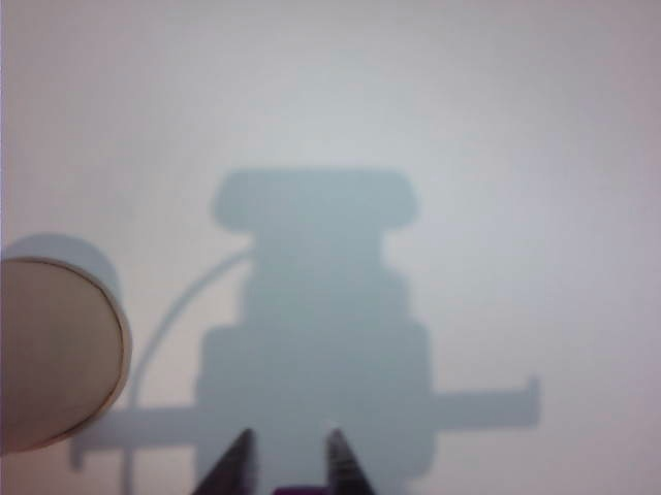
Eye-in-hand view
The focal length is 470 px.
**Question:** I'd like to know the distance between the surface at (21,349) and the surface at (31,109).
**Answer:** It's about 115mm.

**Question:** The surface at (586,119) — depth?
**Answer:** Approximately 232mm.

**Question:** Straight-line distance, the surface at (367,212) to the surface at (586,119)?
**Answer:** I'd say 120mm.

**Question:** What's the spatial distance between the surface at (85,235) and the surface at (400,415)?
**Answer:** roughly 153mm

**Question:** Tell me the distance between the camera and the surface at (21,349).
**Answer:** 135mm, roughly.

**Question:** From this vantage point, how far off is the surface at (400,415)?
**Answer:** It's about 202mm away.

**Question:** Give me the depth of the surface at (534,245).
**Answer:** Depth: 220mm.

